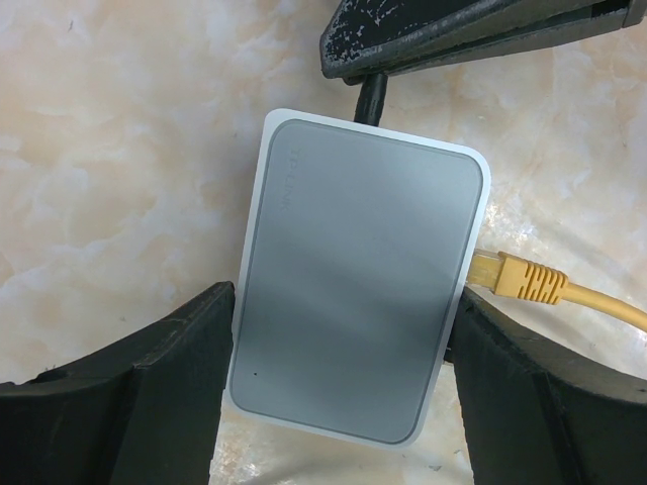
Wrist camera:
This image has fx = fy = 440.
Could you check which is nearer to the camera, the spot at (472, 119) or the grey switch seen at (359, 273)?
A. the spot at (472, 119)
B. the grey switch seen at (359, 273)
B
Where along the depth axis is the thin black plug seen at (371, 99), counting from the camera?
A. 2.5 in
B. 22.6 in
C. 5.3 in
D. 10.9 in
C
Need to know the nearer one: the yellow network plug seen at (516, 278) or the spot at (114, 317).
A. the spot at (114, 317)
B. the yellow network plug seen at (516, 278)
B
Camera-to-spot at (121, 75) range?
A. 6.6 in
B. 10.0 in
A
